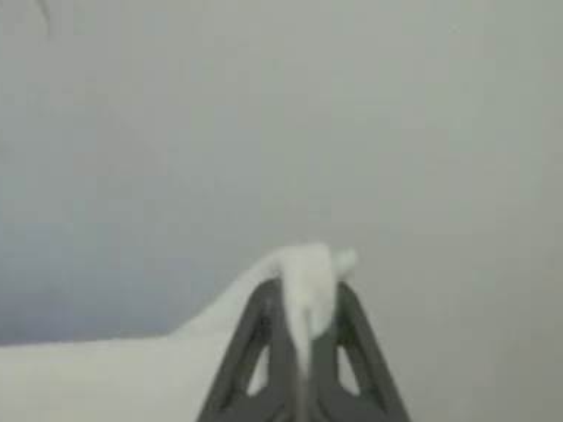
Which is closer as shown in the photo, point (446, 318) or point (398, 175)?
point (398, 175)

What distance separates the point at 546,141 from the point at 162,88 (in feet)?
0.455

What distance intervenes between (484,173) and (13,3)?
17.8cm

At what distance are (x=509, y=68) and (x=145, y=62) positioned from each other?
127 mm

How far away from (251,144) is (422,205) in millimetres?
69

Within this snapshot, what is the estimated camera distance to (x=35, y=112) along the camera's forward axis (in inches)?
11.37

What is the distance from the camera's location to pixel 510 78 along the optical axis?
241 mm

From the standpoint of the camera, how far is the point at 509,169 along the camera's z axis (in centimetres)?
26.0

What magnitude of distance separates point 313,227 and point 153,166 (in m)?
0.068

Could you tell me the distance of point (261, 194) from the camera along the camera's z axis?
289 mm

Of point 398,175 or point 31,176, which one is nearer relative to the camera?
point 398,175

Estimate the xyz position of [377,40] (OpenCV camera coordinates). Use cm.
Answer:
(3.2, -5.7, 24.4)

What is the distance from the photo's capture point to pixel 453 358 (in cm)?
31.6

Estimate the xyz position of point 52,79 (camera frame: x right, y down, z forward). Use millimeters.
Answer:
(-86, -49, 279)

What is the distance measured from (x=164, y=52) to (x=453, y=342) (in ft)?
0.556

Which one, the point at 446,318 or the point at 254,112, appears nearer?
the point at 254,112

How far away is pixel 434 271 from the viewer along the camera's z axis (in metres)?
0.292

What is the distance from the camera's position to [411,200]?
0.276 m

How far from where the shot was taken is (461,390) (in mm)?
327

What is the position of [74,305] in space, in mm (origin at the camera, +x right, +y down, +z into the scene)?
(-99, 45, 347)

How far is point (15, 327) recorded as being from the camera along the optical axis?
365 millimetres
